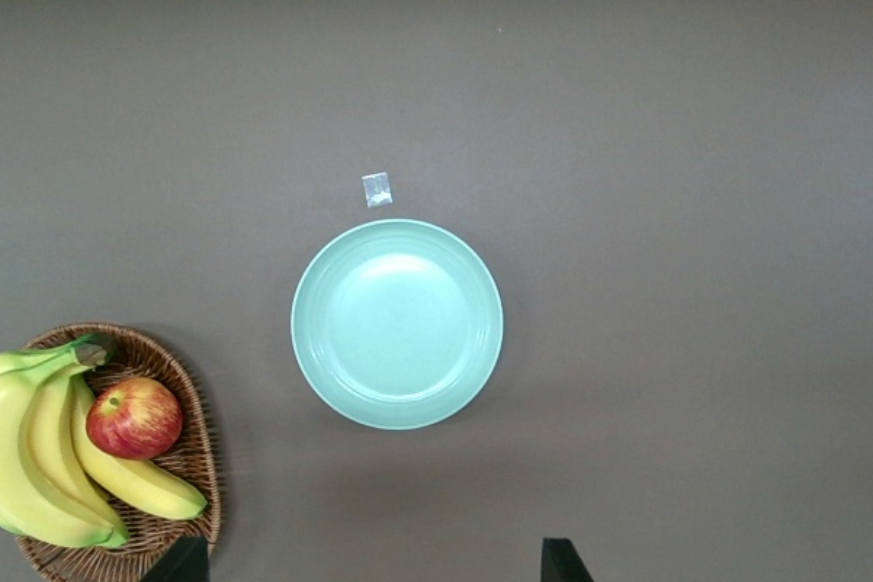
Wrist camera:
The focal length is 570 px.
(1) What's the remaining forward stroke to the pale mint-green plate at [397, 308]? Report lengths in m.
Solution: About 0.384 m
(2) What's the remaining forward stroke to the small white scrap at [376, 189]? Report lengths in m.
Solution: About 0.386 m
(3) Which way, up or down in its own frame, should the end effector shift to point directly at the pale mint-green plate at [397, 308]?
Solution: Up
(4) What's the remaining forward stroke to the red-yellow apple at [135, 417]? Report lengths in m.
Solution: About 0.327 m
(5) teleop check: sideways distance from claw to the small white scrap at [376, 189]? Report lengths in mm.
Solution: Left 24 mm
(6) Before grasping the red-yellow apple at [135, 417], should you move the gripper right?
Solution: No
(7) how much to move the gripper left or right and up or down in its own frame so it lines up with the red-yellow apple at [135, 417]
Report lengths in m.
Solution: Left 0.234 m, then down 0.037 m
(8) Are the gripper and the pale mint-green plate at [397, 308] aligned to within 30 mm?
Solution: No
